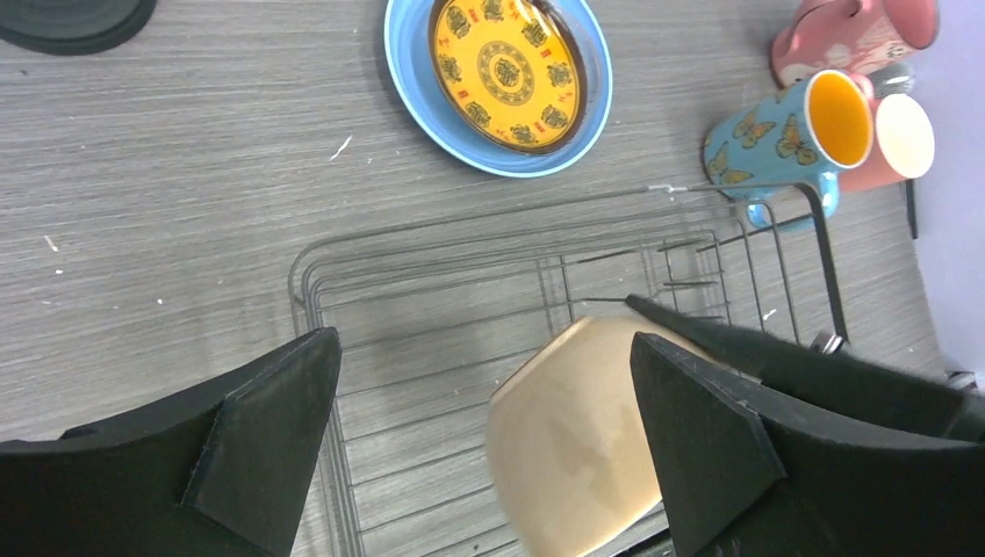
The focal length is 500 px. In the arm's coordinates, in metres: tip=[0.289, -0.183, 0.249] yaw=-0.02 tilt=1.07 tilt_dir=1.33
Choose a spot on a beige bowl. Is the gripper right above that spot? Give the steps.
Beige bowl: pixel (566, 438)
Going straight down, the gripper lands at: (364, 351)
Gap right in the picture ~ 0.048 m
Gap up in the picture ~ -0.035 m
Picture right, in the arm's axes = (cos(yaw), sin(yaw)) = (cos(-0.02), sin(-0.02)) = (1.000, -0.020)
Picture up, in the arm's axes = (-sin(yaw), cos(yaw)) = (0.020, 1.000)
Move = gap right * picture right + gap up * picture up = 0.048 * (1.000, -0.020) + (-0.035) * (0.020, 1.000) = (0.047, -0.036) m
Target = tip + move = (0.289, -0.183) + (0.047, -0.036) = (0.336, -0.219) m
Distance to move = sqrt(0.047**2 + (-0.036)**2) = 0.059 m
Lined up (within 0.02 m)? 0.059 >= 0.02, so no
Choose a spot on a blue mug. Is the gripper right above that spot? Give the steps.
Blue mug: pixel (795, 139)
Going straight down, the gripper lands at: (364, 351)
Gap right in the picture ~ 0.329 m
Gap up in the picture ~ 0.177 m
Picture right, in the arm's axes = (cos(yaw), sin(yaw)) = (cos(-0.02), sin(-0.02)) = (1.000, -0.020)
Picture up, in the arm's axes = (-sin(yaw), cos(yaw)) = (0.020, 1.000)
Move = gap right * picture right + gap up * picture up = 0.329 * (1.000, -0.020) + 0.177 * (0.020, 1.000) = (0.333, 0.170) m
Target = tip + move = (0.289, -0.183) + (0.333, 0.170) = (0.622, -0.013) m
Distance to move = sqrt(0.333**2 + 0.170**2) = 0.374 m
Lined up (within 0.02 m)? 0.374 >= 0.02, so no
